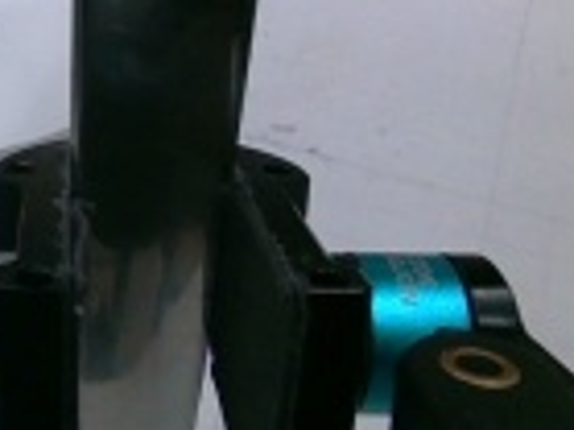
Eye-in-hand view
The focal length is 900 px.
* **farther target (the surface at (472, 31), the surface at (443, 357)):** The surface at (472, 31).
